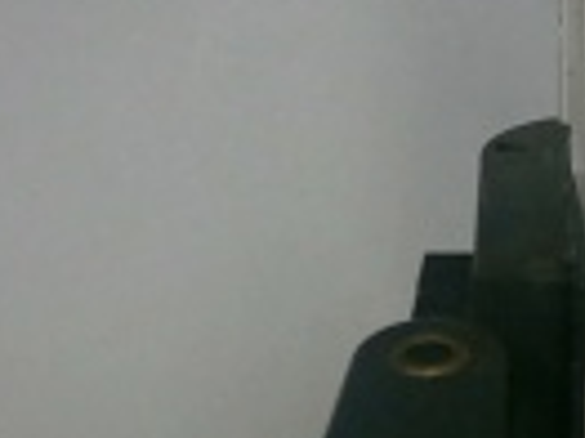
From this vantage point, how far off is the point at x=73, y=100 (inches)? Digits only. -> 7.5
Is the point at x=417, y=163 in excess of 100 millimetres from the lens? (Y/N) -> Y
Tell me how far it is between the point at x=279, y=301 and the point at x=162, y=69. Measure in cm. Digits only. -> 5.2
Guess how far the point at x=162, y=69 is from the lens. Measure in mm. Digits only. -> 188
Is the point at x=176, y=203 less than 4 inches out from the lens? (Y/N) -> N
